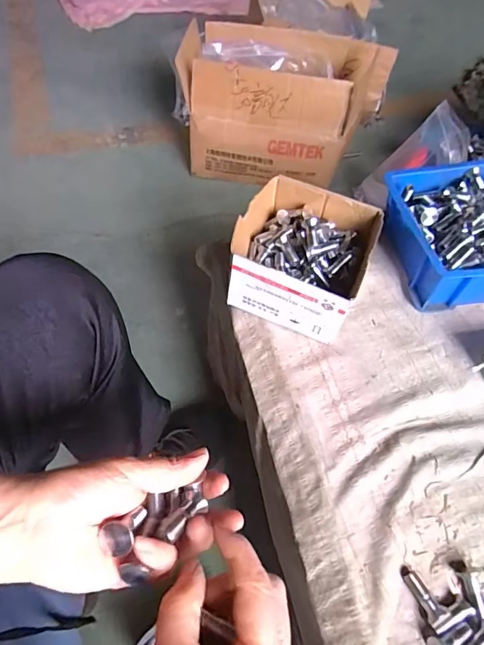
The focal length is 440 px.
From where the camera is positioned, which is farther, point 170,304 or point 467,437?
point 170,304

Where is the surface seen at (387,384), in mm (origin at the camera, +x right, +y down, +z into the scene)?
(155, 66, 472)

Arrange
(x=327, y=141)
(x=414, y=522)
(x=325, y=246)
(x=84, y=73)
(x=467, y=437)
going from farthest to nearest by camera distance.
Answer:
(x=84, y=73), (x=327, y=141), (x=325, y=246), (x=467, y=437), (x=414, y=522)

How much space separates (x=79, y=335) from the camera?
37.3cm

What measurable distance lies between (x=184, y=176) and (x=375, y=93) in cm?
55.6

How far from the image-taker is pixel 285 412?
44.8 centimetres

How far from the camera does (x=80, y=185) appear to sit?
105.1cm

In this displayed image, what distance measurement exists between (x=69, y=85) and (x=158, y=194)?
63.7 cm

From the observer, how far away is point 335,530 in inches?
14.96

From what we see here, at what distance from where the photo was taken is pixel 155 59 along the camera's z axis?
1.423 metres

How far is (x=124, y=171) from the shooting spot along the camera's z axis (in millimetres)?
1107

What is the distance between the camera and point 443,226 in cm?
52.3

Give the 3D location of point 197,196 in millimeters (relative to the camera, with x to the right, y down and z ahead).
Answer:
(-108, -306, 1080)

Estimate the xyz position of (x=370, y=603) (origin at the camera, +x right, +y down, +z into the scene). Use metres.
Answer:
(0.102, 0.223, 0.353)

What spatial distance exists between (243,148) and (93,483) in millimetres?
929

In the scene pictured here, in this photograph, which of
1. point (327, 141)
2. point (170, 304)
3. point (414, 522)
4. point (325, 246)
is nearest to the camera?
point (414, 522)

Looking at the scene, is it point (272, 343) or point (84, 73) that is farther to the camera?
point (84, 73)

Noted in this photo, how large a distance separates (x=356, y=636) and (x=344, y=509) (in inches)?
3.63

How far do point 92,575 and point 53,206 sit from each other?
3.020 ft

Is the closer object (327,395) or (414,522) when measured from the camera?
(414,522)

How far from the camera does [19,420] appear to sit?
1.188 ft

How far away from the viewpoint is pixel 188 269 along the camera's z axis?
0.949 meters

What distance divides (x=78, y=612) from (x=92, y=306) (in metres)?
0.332
